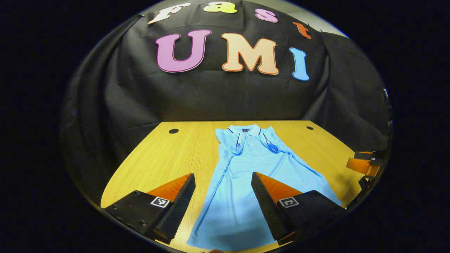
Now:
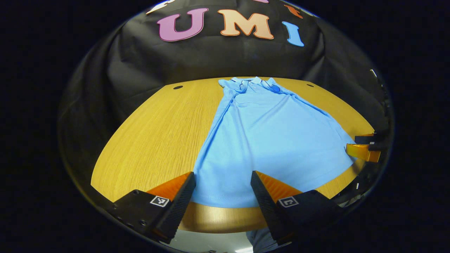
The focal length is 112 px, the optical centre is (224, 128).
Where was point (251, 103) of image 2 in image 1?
[246, 171]
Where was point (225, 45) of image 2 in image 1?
[226, 83]
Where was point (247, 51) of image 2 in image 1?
[248, 91]
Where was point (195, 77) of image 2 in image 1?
[192, 118]
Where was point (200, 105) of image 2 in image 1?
[194, 169]
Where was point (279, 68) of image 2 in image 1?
[279, 109]
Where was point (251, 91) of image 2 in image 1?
[247, 152]
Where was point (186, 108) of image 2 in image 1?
[180, 170]
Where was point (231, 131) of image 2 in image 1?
[222, 208]
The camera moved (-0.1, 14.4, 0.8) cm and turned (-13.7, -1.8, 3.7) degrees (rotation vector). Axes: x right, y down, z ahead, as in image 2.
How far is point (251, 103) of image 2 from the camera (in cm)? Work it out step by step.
In image 1: (246, 171)
Lens distortion: too large to triangulate
Estimated depth ~ 31.0 cm
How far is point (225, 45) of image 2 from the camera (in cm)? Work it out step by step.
In image 1: (226, 83)
Lens distortion: too large to triangulate
Estimated depth ~ 46.4 cm
